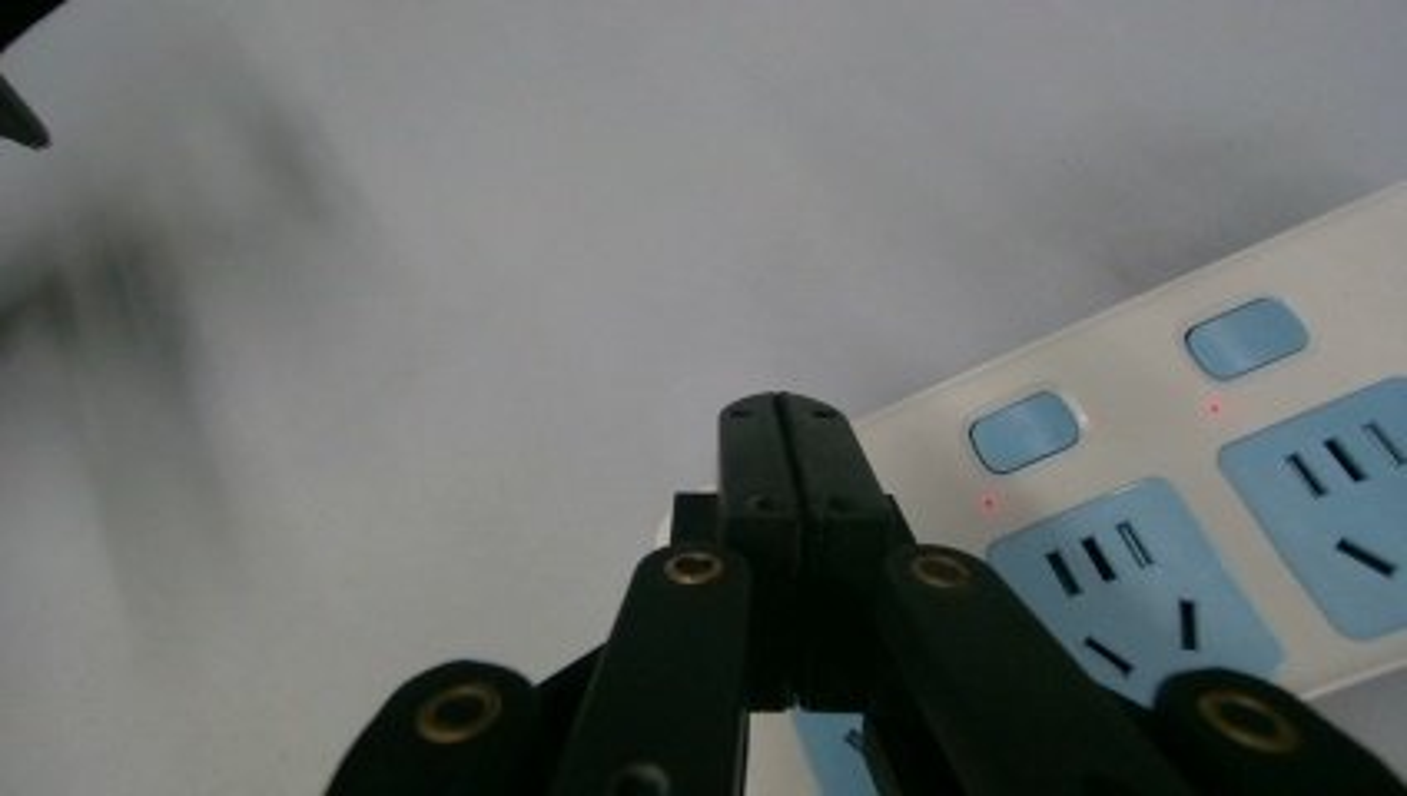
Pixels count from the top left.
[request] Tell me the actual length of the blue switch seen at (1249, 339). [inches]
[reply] 0.7 inches
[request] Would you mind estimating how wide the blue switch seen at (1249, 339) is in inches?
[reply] 0.4 inches
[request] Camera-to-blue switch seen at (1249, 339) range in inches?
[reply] 5.0 inches
